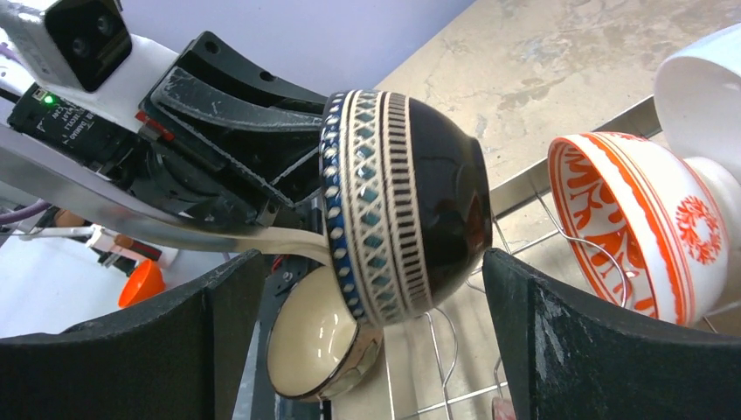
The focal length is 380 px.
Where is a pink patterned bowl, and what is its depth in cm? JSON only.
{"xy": [636, 206], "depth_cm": 14.0}
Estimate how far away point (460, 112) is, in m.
0.49
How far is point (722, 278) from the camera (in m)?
0.15
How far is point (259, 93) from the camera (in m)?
0.21
